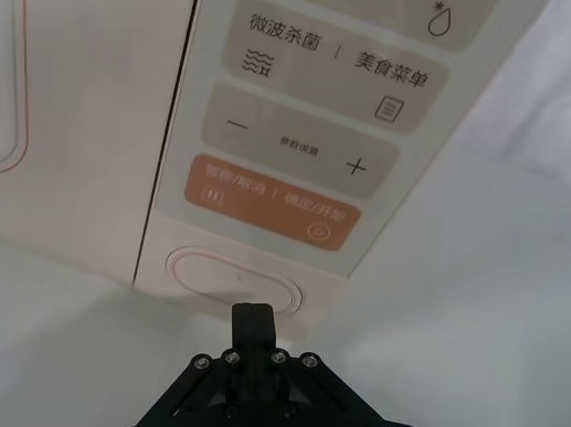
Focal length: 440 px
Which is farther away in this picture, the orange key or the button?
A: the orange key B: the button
B
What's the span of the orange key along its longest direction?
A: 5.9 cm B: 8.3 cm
A
